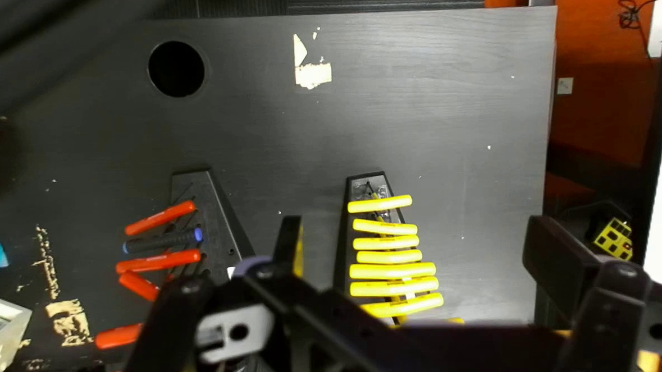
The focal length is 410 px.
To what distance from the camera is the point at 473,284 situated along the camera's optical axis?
676 millimetres

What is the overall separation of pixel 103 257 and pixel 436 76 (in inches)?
21.32

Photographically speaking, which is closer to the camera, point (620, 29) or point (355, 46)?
point (355, 46)

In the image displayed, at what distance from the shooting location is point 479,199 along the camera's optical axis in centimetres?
63.6

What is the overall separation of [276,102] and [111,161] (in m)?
0.24

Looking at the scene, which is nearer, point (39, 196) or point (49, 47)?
point (49, 47)

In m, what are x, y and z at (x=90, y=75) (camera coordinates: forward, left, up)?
(0.537, 0.312, 0.144)

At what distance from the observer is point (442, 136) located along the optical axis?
60.4 centimetres

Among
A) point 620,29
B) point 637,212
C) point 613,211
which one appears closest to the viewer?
point 637,212

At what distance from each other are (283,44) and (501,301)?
54.0 centimetres

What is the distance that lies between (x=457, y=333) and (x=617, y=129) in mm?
1720

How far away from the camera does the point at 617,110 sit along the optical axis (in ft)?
4.77

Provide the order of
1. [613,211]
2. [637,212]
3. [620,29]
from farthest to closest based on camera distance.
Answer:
1. [613,211]
2. [620,29]
3. [637,212]

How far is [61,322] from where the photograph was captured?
607 millimetres

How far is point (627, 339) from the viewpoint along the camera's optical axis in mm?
82

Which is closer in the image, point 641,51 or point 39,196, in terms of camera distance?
point 39,196

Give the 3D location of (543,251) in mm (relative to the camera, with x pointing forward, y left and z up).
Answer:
(146, -75, -23)

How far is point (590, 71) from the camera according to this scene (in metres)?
1.41

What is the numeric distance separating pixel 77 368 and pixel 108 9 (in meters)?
0.52

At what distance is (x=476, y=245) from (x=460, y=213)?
64 millimetres

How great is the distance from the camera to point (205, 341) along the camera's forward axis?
106 millimetres

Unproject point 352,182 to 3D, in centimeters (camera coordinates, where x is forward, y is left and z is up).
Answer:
(60.4, -3.2, 0.5)

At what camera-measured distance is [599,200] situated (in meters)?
1.50
